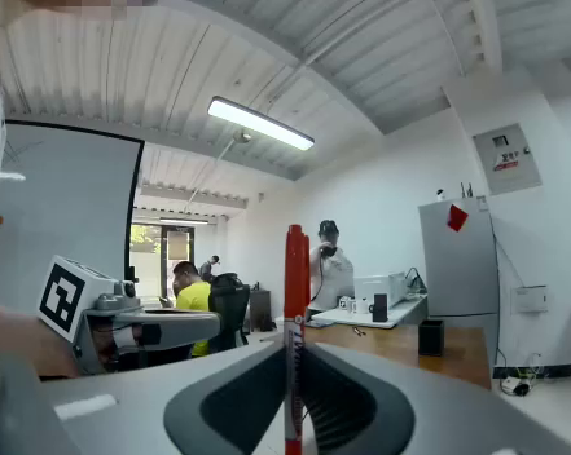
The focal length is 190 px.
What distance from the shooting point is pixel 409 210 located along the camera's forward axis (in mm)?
1952

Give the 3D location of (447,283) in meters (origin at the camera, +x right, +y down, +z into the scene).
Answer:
(1.144, 0.384, 1.095)

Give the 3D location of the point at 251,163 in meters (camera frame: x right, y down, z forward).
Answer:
(-0.526, -1.000, 2.984)

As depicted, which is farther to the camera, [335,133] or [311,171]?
[311,171]

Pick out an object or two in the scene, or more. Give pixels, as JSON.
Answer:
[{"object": "red marker", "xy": [295, 340]}]

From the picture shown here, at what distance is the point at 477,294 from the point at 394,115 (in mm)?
2245

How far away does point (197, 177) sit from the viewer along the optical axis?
345.5 centimetres

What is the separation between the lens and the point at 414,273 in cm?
180.6

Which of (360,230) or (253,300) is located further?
(253,300)

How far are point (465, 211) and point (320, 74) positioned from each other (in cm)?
163.3

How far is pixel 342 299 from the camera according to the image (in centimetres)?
148.2

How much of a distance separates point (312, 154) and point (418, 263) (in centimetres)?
219.7

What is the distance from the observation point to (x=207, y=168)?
3.221m

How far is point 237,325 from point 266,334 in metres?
2.121

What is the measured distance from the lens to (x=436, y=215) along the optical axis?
1.216m

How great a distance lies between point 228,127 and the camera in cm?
230.7

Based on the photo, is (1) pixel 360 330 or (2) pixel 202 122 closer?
(1) pixel 360 330

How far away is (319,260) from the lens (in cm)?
171.9
